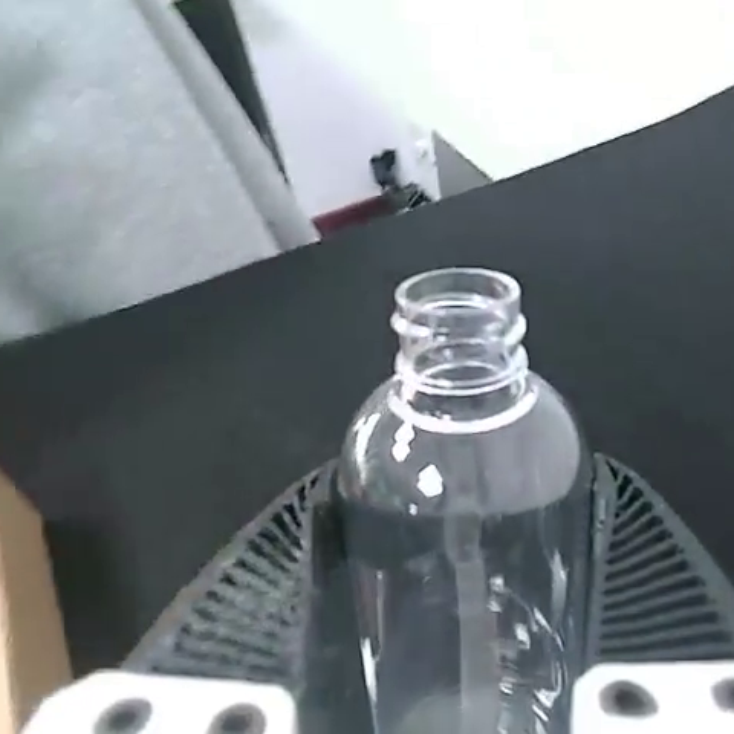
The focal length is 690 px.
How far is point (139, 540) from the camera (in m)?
0.32
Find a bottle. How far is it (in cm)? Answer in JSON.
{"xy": [465, 470], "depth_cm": 10.9}
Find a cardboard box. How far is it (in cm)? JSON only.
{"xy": [29, 658], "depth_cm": 23.8}
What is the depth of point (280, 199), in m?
0.53
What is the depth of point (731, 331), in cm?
33.7
